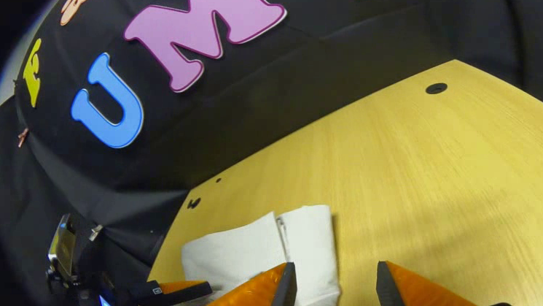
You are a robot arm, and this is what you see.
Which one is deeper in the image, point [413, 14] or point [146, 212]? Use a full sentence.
Of point [146, 212] and point [413, 14], the one sitting further away is point [146, 212].
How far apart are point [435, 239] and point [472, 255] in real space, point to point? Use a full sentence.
The actual distance between point [435, 239] and point [472, 255] is close to 5.1 cm.
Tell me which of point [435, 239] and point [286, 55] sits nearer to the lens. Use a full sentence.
Comparing point [435, 239] and point [286, 55], the smaller distance from the camera belongs to point [435, 239].
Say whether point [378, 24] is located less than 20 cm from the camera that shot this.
No.
